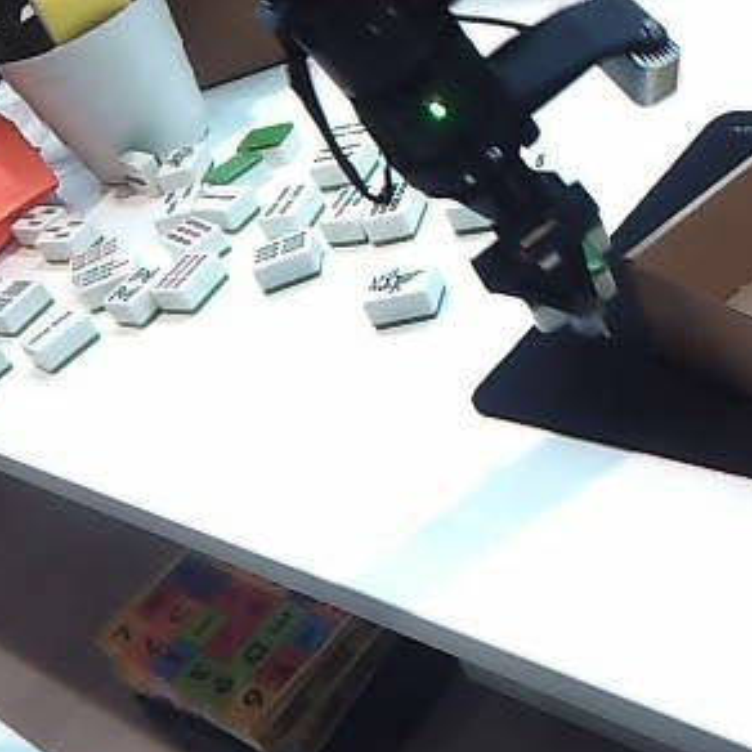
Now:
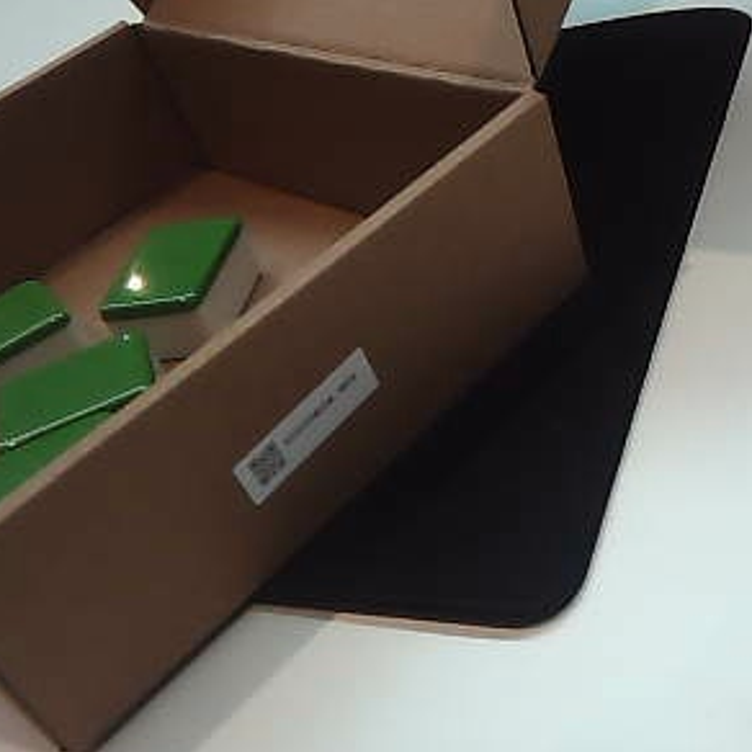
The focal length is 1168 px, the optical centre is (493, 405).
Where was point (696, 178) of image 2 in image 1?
out of view
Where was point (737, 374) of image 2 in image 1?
out of view
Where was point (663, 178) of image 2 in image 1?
out of view
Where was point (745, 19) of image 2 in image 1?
out of view
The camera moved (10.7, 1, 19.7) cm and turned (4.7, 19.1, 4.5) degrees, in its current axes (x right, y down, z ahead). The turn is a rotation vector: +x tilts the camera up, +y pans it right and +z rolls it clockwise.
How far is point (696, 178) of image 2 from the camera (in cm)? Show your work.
Match in image 1: out of view, so can't triangulate
Depth ≈ 36.4 cm
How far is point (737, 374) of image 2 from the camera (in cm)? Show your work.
Match in image 1: out of view, so can't triangulate
Depth ≈ 29.5 cm
